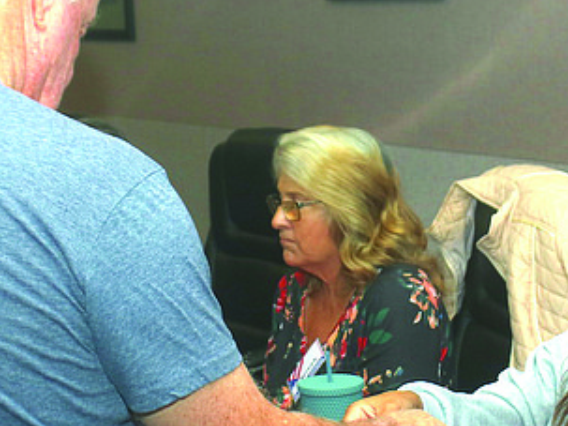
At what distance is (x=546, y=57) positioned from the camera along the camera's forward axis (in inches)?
131

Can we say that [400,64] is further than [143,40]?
No

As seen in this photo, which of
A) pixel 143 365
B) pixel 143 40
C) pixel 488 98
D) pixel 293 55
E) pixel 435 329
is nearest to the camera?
pixel 143 365

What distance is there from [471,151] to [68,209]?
253 centimetres

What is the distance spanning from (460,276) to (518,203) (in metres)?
0.26

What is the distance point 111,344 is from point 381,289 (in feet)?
5.43

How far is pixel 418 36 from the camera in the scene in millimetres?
3721

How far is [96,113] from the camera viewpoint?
5390 mm

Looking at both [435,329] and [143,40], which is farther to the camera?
[143,40]

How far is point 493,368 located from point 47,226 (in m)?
1.95

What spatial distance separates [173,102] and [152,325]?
12.3 feet

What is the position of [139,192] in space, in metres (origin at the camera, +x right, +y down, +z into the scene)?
(-0.13, -0.02, 1.20)

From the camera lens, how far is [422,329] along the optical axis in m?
2.76

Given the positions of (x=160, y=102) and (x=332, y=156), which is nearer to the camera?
(x=332, y=156)

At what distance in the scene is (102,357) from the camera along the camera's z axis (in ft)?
3.96

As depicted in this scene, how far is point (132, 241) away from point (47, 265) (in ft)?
0.24

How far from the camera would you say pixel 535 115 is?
11.1 ft

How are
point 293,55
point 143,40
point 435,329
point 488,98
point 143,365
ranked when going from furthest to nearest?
point 143,40 → point 293,55 → point 488,98 → point 435,329 → point 143,365

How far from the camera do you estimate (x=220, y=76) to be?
15.1 feet

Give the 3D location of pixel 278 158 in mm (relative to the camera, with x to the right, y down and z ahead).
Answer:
(-12, -120, 3036)

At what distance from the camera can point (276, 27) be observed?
169 inches

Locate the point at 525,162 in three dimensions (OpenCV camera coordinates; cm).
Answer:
(61, -13, 343)

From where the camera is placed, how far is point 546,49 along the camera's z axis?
10.9 ft
